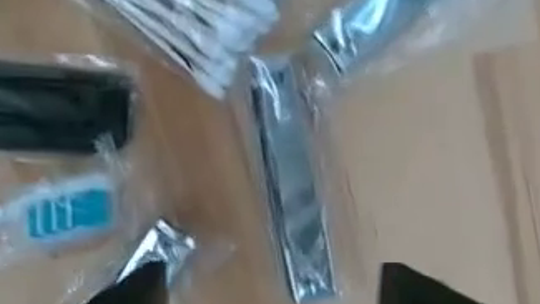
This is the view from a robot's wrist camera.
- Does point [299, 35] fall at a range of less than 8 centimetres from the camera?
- No.
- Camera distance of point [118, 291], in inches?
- Approximately 3.4 inches.
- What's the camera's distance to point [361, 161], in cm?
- Approximately 18.4 centimetres.
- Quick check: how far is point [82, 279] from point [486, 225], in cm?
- Approximately 14.4 centimetres.
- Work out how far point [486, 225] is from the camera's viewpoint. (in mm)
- Approximately 190 millimetres.
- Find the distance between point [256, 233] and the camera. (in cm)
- Approximately 18.8 centimetres.
